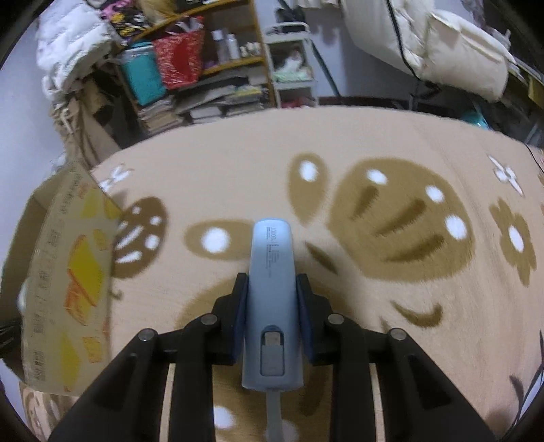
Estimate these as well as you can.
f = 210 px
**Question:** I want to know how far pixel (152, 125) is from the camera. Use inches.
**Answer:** 33.7 in

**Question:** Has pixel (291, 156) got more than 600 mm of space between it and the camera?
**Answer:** no

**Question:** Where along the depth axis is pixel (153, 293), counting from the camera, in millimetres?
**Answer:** 171 mm

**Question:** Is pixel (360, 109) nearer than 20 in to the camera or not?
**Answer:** yes

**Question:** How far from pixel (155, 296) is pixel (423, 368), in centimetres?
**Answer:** 20.3 cm

